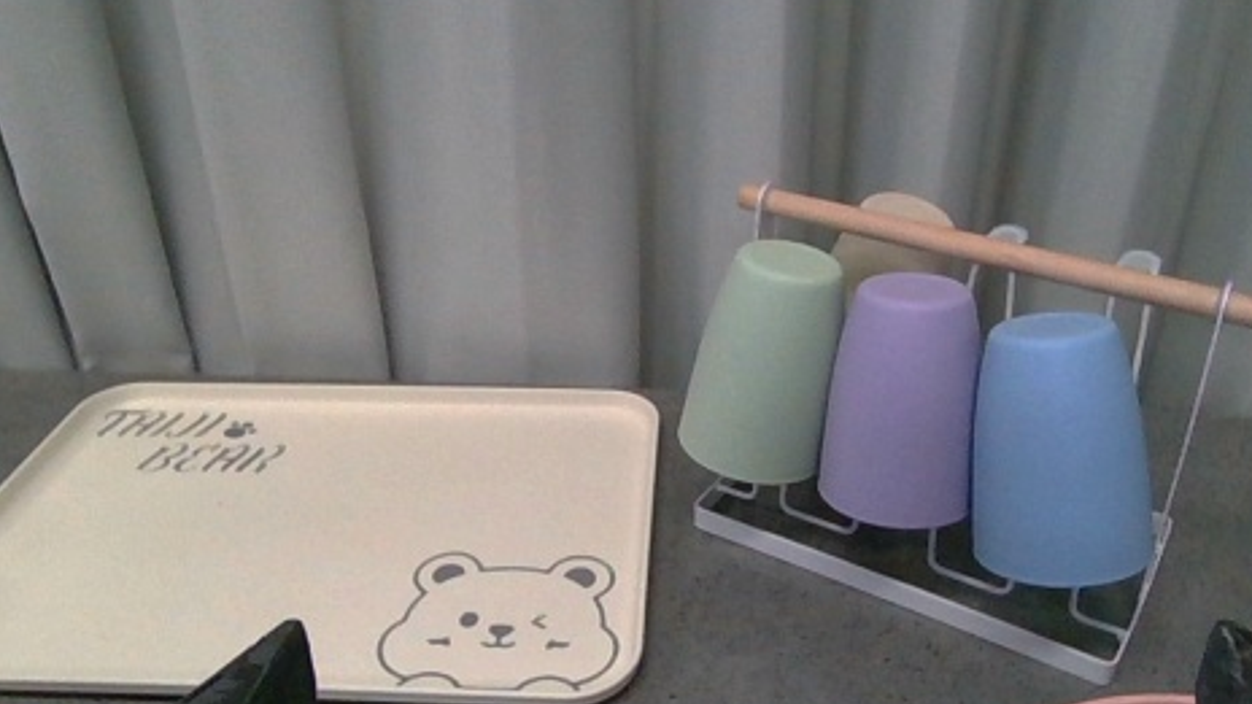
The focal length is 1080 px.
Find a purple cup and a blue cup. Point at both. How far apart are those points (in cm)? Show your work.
Purple cup: at (899, 408), depth ≈ 48.6 cm
Blue cup: at (1061, 516), depth ≈ 45.5 cm
Gap across the image ≈ 7.7 cm
Depth gap = 48.6 − 45.5 = 3.1 cm
Total distance = √(gap across the image² + depth gap²) = √(7.7² + 3.1²) = 8.3 cm
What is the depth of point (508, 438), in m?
0.69
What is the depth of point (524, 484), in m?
0.65
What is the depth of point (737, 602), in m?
0.56
